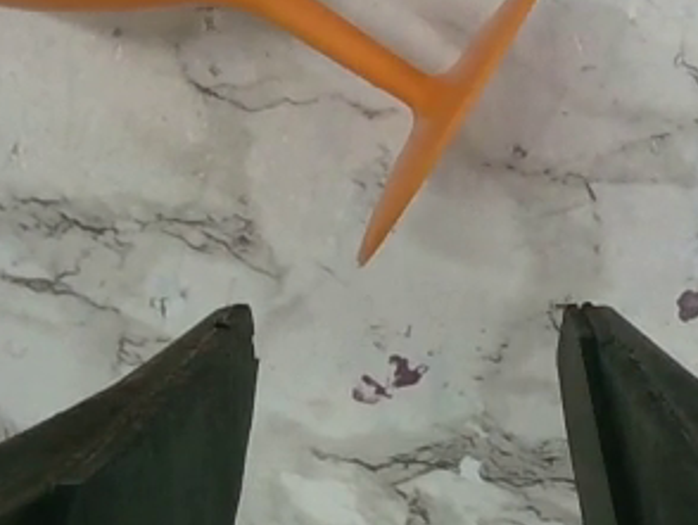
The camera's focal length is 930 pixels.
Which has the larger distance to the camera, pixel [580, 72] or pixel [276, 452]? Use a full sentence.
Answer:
Out of pixel [580, 72] and pixel [276, 452], the one further from the camera is pixel [276, 452].
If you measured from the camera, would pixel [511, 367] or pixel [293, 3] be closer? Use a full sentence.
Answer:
Of pixel [511, 367] and pixel [293, 3], the one in front from the camera's view is pixel [293, 3].
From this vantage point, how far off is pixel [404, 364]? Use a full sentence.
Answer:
In this image, the depth of pixel [404, 364] is roughly 256 millimetres.
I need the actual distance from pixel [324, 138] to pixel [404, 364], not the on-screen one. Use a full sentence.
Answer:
The actual distance between pixel [324, 138] and pixel [404, 364] is close to 65 millimetres.
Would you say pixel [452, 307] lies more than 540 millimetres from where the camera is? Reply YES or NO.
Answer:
NO
